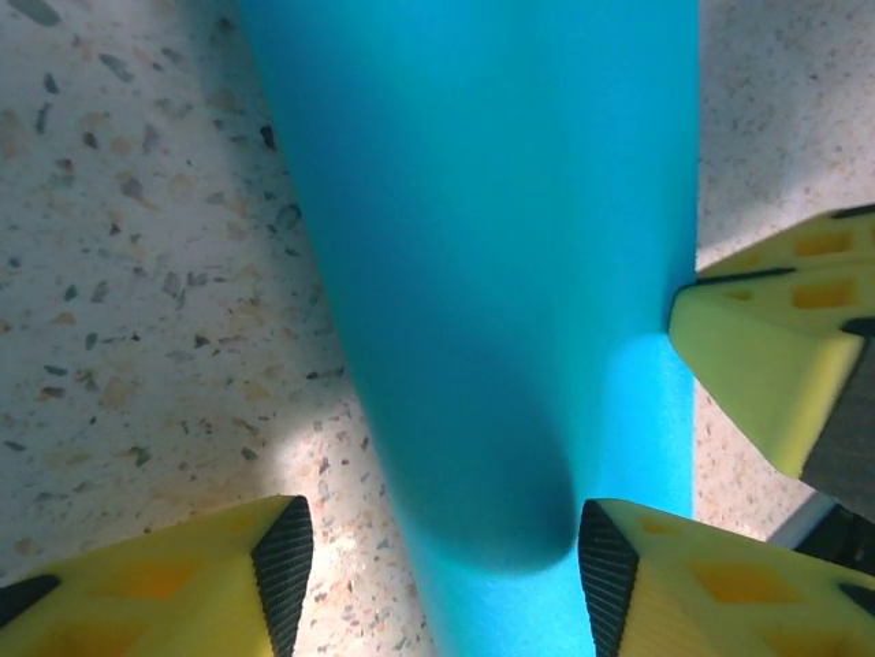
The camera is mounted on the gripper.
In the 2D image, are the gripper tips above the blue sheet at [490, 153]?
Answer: no
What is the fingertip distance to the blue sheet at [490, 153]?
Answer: 6.2 centimeters
